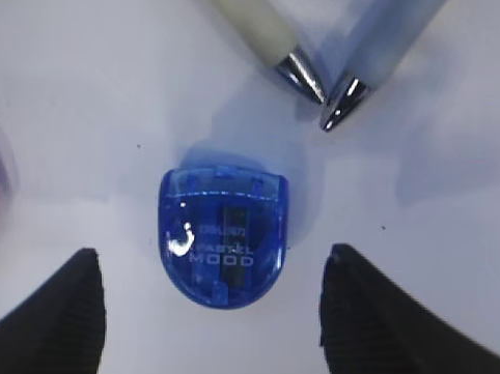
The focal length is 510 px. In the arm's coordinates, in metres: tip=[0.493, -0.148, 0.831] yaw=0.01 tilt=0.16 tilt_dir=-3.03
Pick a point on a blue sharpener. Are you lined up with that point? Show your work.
Blue sharpener: pixel (223, 235)
Where the gripper would land: (218, 217)
Offset right in the image ≈ 0.002 m
Offset up in the image ≈ -0.005 m
Image right, in the arm's axes = (cos(yaw), sin(yaw)) = (cos(0.01), sin(0.01)) = (1.000, 0.010)
Image up, in the arm's axes = (-sin(yaw), cos(yaw)) = (-0.010, 1.000)
Move = offset right × image right + offset up × image up = 0.002 × (1.000, 0.010) + (-0.005) × (-0.010, 1.000) = (0.002, -0.005) m
New position = tip + move = (0.493, -0.148) + (0.002, -0.005) = (0.495, -0.153) m
Distance to move = √(0.002² + (-0.005)²) = 0.005 m
Lined up (within 0.02 m)? 0.005 < 0.02, so yes
